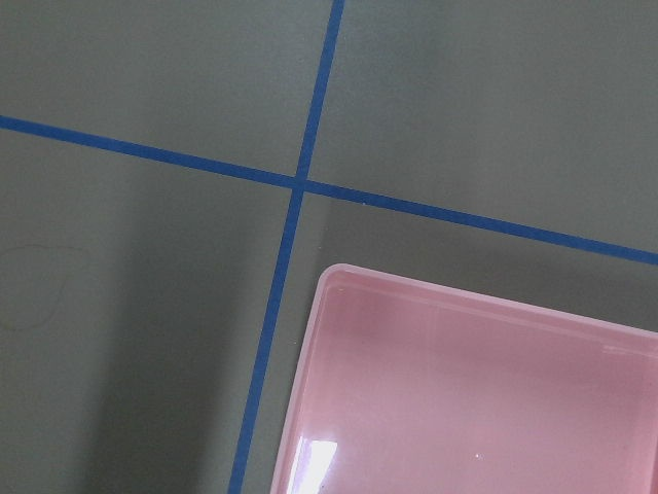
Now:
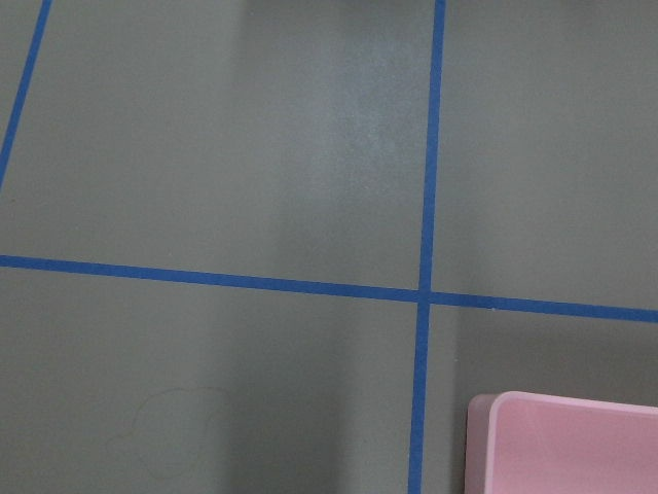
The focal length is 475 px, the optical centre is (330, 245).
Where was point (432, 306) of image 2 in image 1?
[305, 193]
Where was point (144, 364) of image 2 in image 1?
[4, 216]
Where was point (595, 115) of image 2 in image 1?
[497, 28]
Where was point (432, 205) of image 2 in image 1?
[322, 94]
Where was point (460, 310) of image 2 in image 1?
[332, 201]
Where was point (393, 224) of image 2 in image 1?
[280, 108]
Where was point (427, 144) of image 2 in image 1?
[327, 31]
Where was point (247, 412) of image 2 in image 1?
[107, 274]
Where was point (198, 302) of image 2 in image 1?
[68, 160]
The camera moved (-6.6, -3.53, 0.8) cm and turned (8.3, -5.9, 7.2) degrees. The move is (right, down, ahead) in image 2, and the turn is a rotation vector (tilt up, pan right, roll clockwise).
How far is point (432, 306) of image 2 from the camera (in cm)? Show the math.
Match in image 1: (305, 193)
Lens distortion: small
Corrected for the turn = (305, 193) rotated by (-8.3, 5.9, -7.2) degrees = (352, 262)
Parallax in x = 352 - 432 = -80 px
Pixels from centre = 352 - 330 = 22 px
Depth = (focal length * move right - pixels from centre * move ahead) / parallax = (475 * (-6.6) - 22 * 0.8) / (-80) = (-3135 - 17.6) / (-80) = -3152.6 / (-80) = 39.4 cm
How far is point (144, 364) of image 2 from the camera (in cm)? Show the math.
Match in image 1: (4, 216)
Lens distortion: small
Corrected for the turn = (4, 216) rotated by (-8.3, 5.9, -7.2) degrees = (72, 320)
Parallax in x = 72 - 144 = -72 px
Pixels from centre = 72 - 330 = -258 px
Depth = (focal length * move right - pixels from centre * move ahead) / parallax = (475 * (-6.6) - (-258) * 0.8) / (-72) = (-3135 - (-206.4)) / (-72) = -2928.6 / (-72) = 40.7 cm
